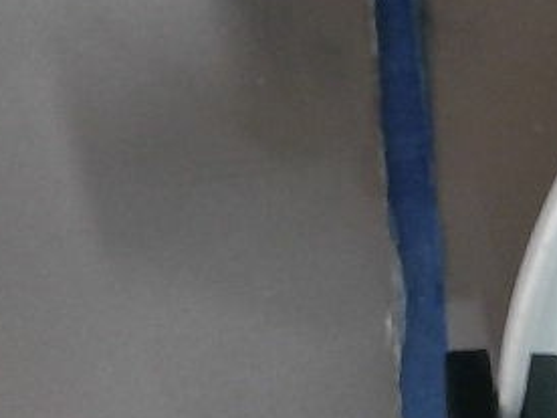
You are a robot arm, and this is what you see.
- Not the pixel distance, the real one: how far is the surface at [45, 130] from the surface at [109, 114]? (Unit: centimetres) A rough figure will do. Number only.
= 1
- Under 28 centimetres from the camera, the surface at [301, 99]? Answer yes or no.
= yes
- Measure the straight-line distance from the surface at [428, 71] to the surface at [301, 99]. (Unit: centimetres) A rough figure will do. Number only.
= 2
- Please compute the straight-line distance between the surface at [218, 130] and the surface at [114, 314]. (Unit: centimetres) A rough figure will do. Number only.
= 4
- Range to the surface at [218, 130]? (Unit: centimetres) A rough figure will do. Number only.
= 16
- Tell me how far into the scene the surface at [109, 114] sits, measured from the camera. (Unit: centimetres) A rough figure will do. Number only.
= 16
- Compute the depth of the surface at [428, 71] in camera coordinates. (Unit: centimetres) A rough figure will do. Number only.
= 16
- Need depth of the surface at [374, 130] from the camera. (Unit: centimetres) A rough figure will do. Number only.
= 16
